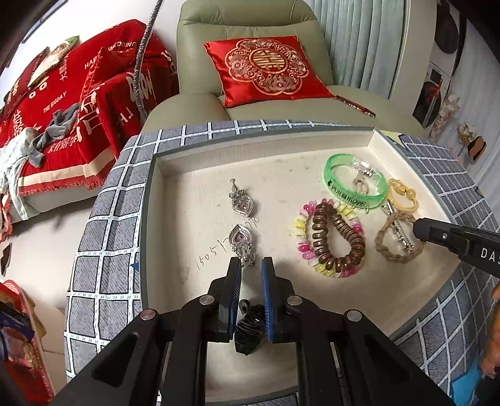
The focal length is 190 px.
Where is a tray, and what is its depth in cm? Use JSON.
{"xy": [188, 221], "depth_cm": 16.2}
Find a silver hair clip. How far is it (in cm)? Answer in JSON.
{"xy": [240, 237], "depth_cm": 14.6}
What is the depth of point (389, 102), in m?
0.561
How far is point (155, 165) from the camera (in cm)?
17.1
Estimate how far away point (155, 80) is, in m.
0.745
